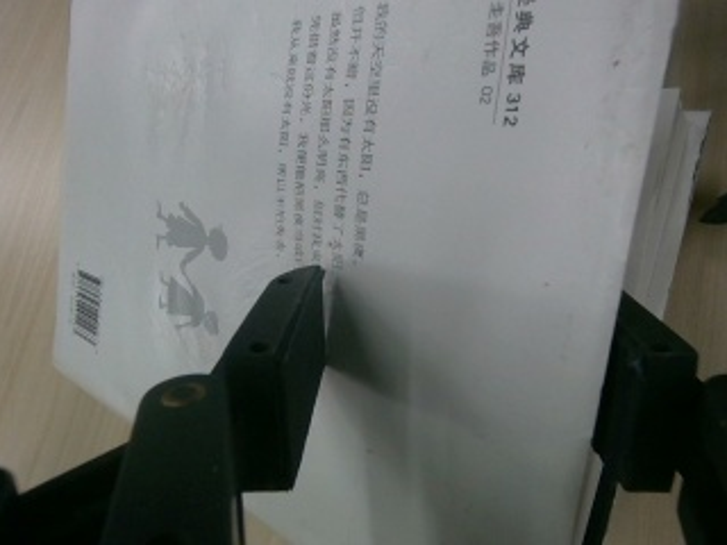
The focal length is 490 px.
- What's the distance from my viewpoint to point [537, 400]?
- It's 8.0 centimetres away.
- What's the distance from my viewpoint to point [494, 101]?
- It's 8.3 centimetres away.
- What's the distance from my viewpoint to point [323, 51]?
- It's 11.0 centimetres away.
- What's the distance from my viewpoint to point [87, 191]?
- It's 20.3 centimetres away.
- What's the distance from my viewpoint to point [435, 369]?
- It's 9.2 centimetres away.
